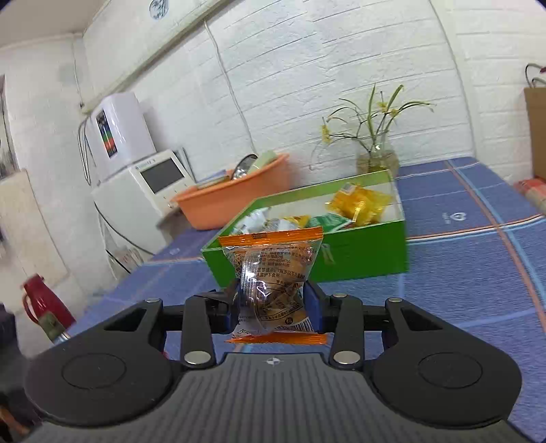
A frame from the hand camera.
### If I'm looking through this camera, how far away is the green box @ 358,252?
27.8 centimetres.

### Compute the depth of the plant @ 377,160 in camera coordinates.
55.6 centimetres.

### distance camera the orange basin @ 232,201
59.7 centimetres.

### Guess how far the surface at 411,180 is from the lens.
52.2 centimetres.

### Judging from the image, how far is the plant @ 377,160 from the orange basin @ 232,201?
35.9 centimetres.

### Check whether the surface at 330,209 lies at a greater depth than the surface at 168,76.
No.

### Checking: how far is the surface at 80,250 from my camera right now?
89.3 centimetres.

